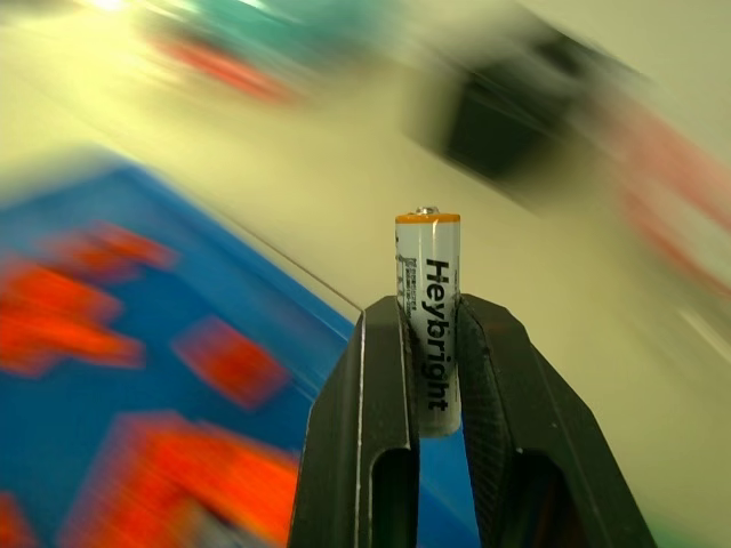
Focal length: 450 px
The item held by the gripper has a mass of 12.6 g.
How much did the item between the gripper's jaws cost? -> Can't tell from the photo.
The silver battery at 428,331 — depth? -> The distance between the lens and the silver battery at 428,331 is 8.8 cm.
Relative to the point at 486,346, how far back does the point at 248,391 sit? -> The additional distance from the camera to the point at 248,391, beyond the point at 486,346, is 15.6 cm.
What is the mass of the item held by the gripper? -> The held item has a mass of 12.6 g.
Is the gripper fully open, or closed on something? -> Closed on something.
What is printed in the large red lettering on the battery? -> The large lettering is black, not red, and it reads "Heybright".
